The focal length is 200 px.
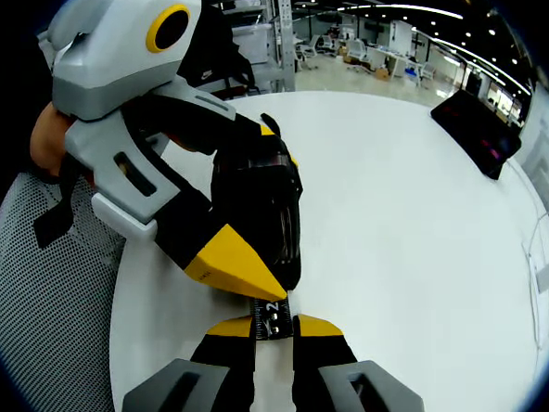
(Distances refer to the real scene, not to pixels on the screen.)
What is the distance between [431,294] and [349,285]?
85mm

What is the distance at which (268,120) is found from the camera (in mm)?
309

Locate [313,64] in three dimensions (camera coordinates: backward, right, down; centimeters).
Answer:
(-293.0, 72.6, -266.0)

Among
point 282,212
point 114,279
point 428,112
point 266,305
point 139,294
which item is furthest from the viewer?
point 428,112

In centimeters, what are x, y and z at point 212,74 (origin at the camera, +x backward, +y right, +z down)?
(-77.5, -30.0, -64.9)

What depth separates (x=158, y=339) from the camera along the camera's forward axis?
114 mm

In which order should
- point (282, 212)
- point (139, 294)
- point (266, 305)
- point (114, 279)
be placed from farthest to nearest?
point (114, 279)
point (139, 294)
point (266, 305)
point (282, 212)

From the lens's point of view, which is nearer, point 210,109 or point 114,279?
point 210,109

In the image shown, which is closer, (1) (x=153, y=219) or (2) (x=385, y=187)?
(1) (x=153, y=219)

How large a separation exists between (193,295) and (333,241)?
5.02 inches

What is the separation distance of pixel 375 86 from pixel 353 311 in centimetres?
324.0

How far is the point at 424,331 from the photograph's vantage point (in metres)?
0.102

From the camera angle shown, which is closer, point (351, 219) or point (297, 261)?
point (297, 261)

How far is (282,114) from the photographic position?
314 mm

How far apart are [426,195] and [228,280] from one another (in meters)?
0.236

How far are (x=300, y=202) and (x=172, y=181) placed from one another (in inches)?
5.07

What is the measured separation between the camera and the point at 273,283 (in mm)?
95

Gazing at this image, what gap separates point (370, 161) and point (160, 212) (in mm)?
233

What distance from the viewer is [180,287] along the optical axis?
144 mm

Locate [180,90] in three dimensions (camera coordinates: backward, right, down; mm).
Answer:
(-117, -70, -88)

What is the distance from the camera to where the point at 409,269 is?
13.8 cm

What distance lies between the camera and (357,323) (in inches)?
4.66

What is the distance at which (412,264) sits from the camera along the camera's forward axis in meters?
0.141
